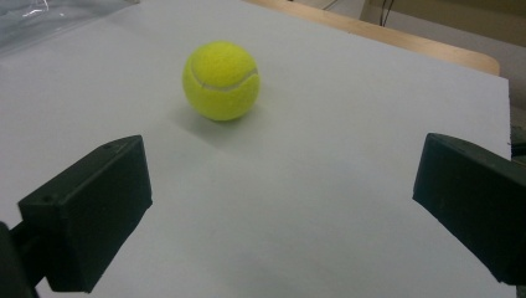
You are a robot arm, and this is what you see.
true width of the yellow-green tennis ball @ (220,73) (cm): 6
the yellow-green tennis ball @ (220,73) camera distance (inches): 8
